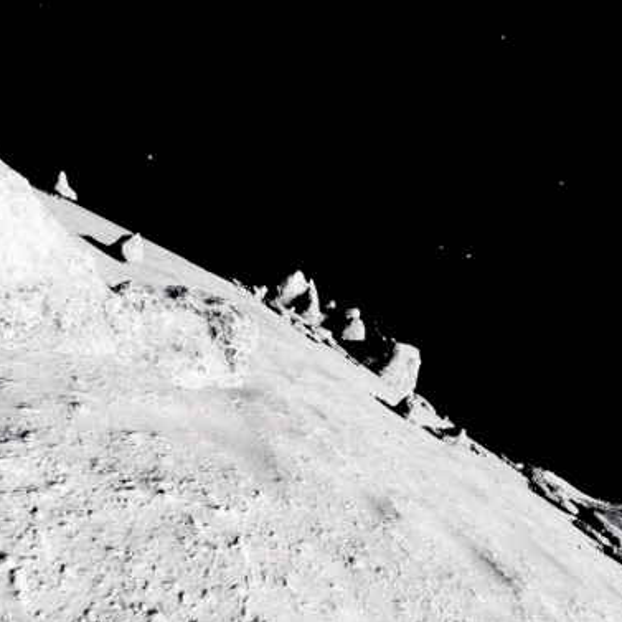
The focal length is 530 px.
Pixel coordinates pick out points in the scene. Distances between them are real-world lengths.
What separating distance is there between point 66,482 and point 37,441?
358 millimetres

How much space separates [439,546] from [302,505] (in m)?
1.42

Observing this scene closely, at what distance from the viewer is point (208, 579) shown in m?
2.05

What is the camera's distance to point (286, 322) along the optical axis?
62.7ft

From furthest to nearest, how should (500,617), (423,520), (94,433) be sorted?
(423,520) > (500,617) > (94,433)

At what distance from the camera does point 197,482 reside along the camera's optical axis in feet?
9.53

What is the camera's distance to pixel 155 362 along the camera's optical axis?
15.2 feet

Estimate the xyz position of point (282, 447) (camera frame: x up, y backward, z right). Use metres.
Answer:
(-1.22, -4.52, -0.25)

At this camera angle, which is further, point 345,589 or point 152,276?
point 152,276

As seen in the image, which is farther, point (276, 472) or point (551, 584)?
point (551, 584)

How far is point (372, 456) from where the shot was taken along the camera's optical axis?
6014 mm

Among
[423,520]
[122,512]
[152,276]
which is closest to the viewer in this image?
[122,512]

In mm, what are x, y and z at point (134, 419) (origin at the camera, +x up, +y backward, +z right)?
(-725, -3347, -1158)

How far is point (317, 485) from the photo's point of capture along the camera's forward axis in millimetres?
3990

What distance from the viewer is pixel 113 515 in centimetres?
216

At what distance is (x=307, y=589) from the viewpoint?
2382 mm

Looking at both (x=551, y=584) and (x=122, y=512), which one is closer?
(x=122, y=512)

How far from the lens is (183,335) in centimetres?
505

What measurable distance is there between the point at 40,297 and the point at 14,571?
2.54 metres

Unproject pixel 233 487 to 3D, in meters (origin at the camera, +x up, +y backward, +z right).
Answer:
(-1.09, -3.11, -0.48)

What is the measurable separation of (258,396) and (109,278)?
11.0 ft

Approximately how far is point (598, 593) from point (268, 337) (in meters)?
7.28

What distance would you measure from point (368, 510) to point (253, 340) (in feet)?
7.51
